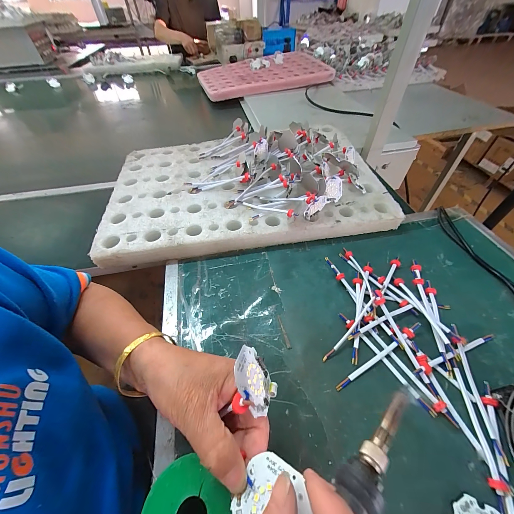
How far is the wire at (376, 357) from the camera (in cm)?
28.2
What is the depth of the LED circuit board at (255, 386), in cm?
18.2
